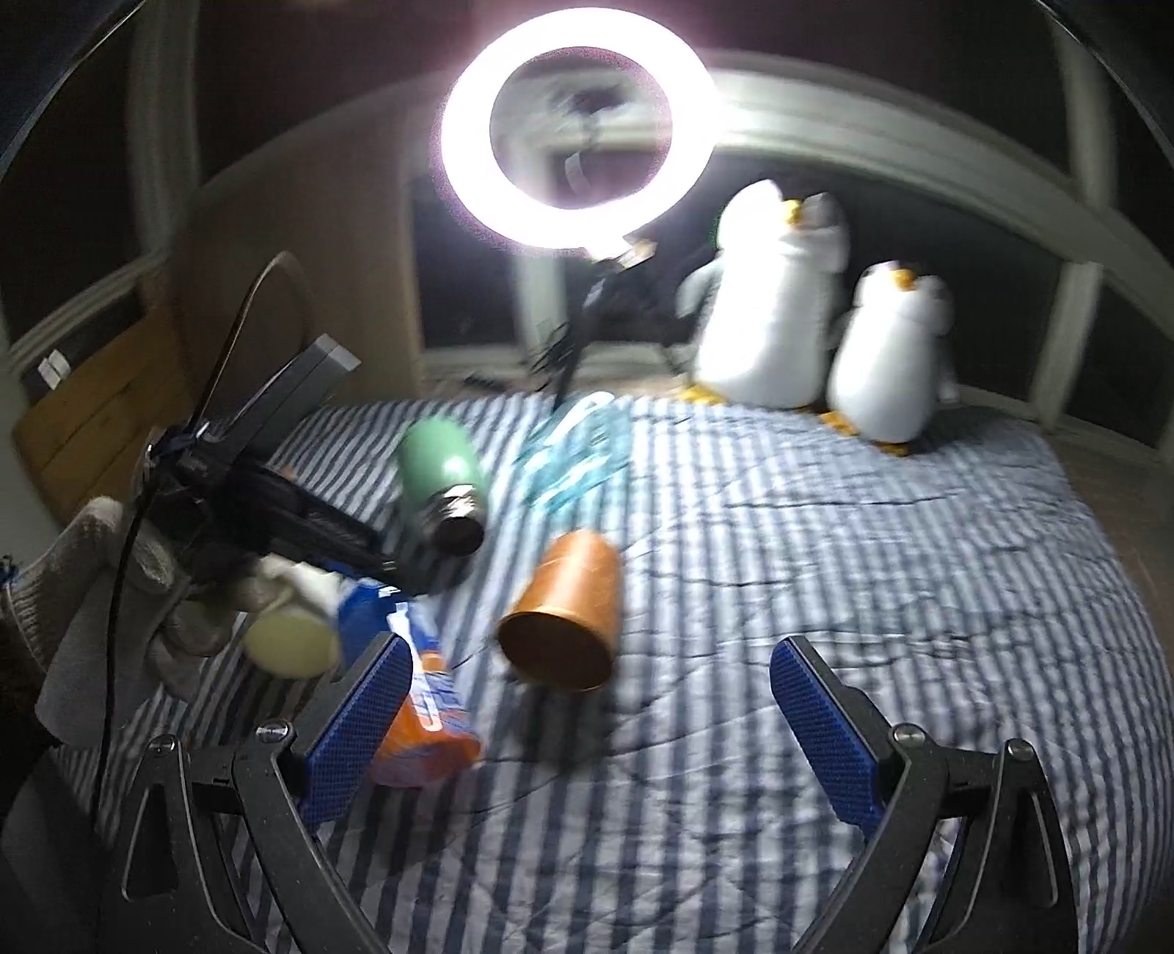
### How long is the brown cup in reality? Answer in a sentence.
In the real world, the longest dimension of the brown cup is about 10.2 cm.

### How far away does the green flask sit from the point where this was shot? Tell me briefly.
The depth of the green flask is 34.1 cm.

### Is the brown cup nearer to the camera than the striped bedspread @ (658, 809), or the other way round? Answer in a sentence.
Of the striped bedspread and the brown cup, the one in front from the camera's view is the striped bedspread.

